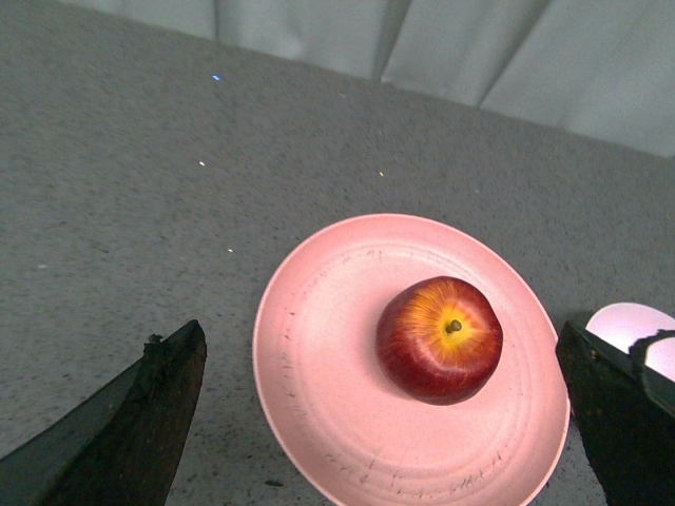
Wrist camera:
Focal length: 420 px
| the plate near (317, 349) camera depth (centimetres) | 30 |
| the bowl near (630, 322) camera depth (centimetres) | 33 |
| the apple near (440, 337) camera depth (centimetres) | 25 |
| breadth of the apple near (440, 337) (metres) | 0.07 |
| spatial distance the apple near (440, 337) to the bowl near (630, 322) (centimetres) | 20 |
